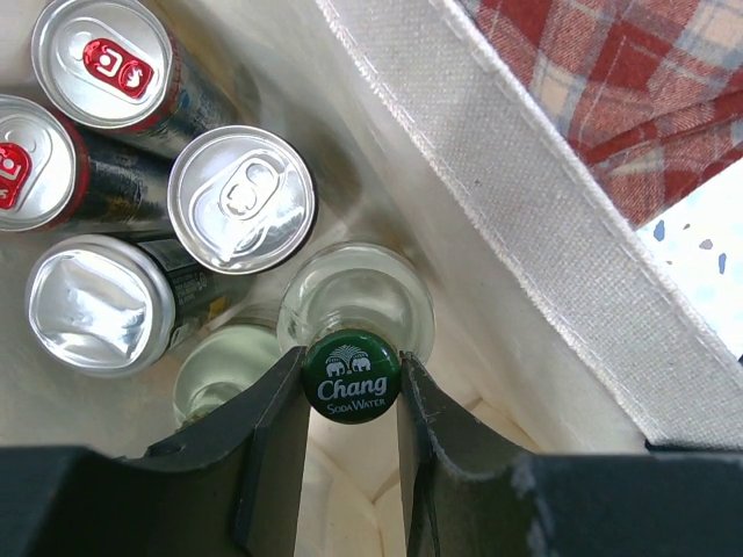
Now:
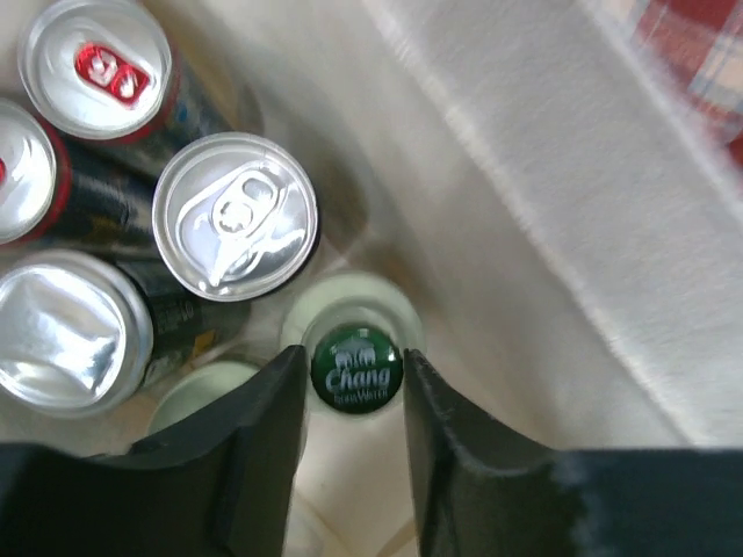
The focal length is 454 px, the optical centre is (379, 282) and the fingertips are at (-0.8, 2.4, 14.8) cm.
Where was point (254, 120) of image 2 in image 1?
[251, 94]
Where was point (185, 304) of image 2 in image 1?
[199, 275]
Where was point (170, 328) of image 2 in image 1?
[188, 298]
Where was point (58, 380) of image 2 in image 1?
[98, 346]
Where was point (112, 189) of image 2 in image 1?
[124, 171]
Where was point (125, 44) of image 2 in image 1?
[128, 39]
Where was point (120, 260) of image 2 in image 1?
[140, 240]
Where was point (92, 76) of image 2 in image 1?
[99, 69]
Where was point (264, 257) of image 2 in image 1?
[268, 233]
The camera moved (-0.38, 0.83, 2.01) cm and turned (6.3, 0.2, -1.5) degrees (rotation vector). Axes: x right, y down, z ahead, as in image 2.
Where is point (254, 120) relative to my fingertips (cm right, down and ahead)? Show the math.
Same point in image 1: (251, 94)
Lens distortion: small
With the camera's turn undone = (251, 94) rotated by (-6.3, -0.2, 1.5) degrees = (258, 147)
Disparity in y = 147 − 120 = 27 px
Pixels from centre = 147 − 282 = -135 px
Depth = (focal length × move down − pixels from centre × move ahead) / disparity = (454 × 0.83 − (-135) × 2.01) / 27 = (376.82 − (-271.35)) / 27 = 648.17 / 27 = 24.0 cm
Right of the camera = (x − centre x) × depth / focal length = (254 − 379) × 24.0 / 454 = -6.6 cm
Down from the camera = (y − centre y) × depth / focal length = (120 − 282) × 24.0 / 454 = -8.6 cm
From the fingertips = (right, down, depth) − fingertips = (-6.6, -8.6, 24.0) − (-0.8, 2.4, 14.8) = (-5.8, -11.0, 9.2) cm
If I closed now, would that point be between the fingertips? no
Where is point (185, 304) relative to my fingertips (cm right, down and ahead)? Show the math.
Same point in image 1: (199, 275)
Lens distortion: small
With the camera's turn undone = (199, 275) rotated by (-6.3, -0.2, 1.5) degrees = (196, 320)
Disparity in y = 320 − 304 = 16 px
Pixels from centre = 320 − 282 = 38 px
Depth = (focal length × move down − pixels from centre × move ahead) / disparity = (454 × 0.83 − 38 × 2.01) / 16 = (376.82 − 76.38) / 16 = 300.44 / 16 = 18.8 cm
Right of the camera = (x − centre x) × depth / focal length = (185 − 379) × 18.8 / 454 = -8.0 cm
Down from the camera = (y − centre y) × depth / focal length = (304 − 282) × 18.8 / 454 = 0.9 cm
From the fingertips = (right, down, depth) − fingertips = (-8.0, 0.9, 18.8) − (-0.8, 2.4, 14.8) = (-7.2, -1.5, 4.0) cm
If I closed now, would that point be between the fingertips? no
